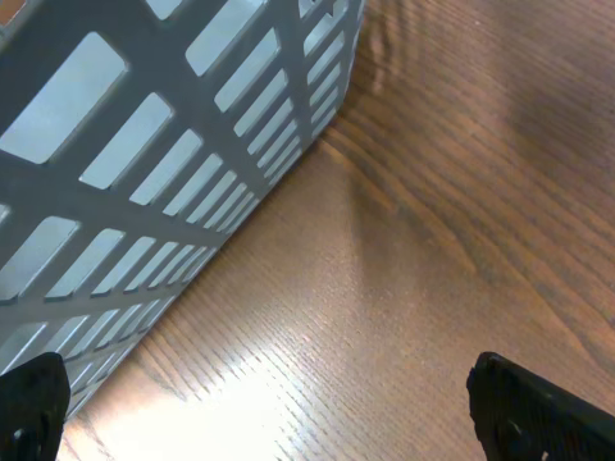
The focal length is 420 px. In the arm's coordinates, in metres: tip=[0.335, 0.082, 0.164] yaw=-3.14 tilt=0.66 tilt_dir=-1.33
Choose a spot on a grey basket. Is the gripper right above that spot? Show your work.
Grey basket: at (63, 174)
Going straight down, the gripper lands at: (310, 334)
Offset right in the image ≈ -0.036 m
Offset up in the image ≈ 0.042 m
Image right, in the arm's axes = (cos(yaw), sin(yaw)) = (cos(-3.14), sin(-3.14)) = (-1.000, -0.002)
Image up, in the arm's axes = (-sin(yaw), cos(yaw)) = (0.002, -1.000)
Move = offset right × image right + offset up × image up = -0.036 × (-1.000, -0.002) + 0.042 × (0.002, -1.000) = (0.036, -0.042) m
New position = tip + move = (0.335, 0.082) + (0.036, -0.042) = (0.371, 0.040) m
Distance to move = √(0.036² + (-0.042)²) = 0.055 m
Lined up (within 0.02 m)? 0.055 ≥ 0.02, so no
